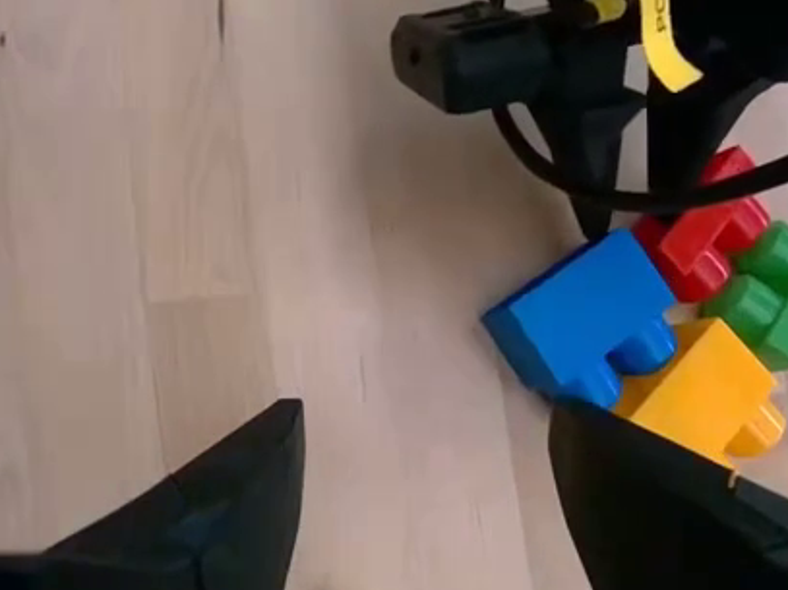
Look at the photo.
If the yellow block located at [701, 403] were shoved sideways into the blue block located at [581, 331], which side of the yellow block located at [701, 403] would take the hit, left or right, as the camera sees it?

left

Which way would you flick the yellow block located at [701, 403], right or left from the camera's view, to shrink its gap to the blue block located at [581, 331]?

left

After applying np.flipud to the image, which would appear lower, the yellow block located at [701, 403] or the green block located at [779, 302]?

the green block

